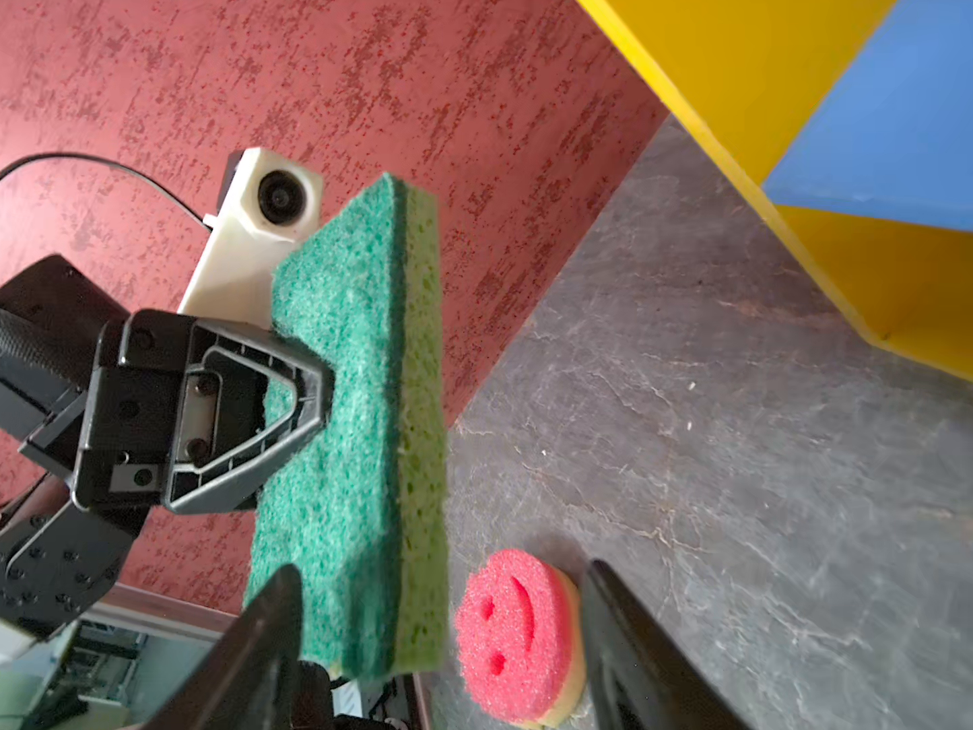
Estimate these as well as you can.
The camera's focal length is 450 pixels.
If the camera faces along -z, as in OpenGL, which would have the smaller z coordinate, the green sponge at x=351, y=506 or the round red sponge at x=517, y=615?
The round red sponge.
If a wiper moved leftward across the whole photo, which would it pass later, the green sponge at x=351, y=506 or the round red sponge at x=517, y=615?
The green sponge.
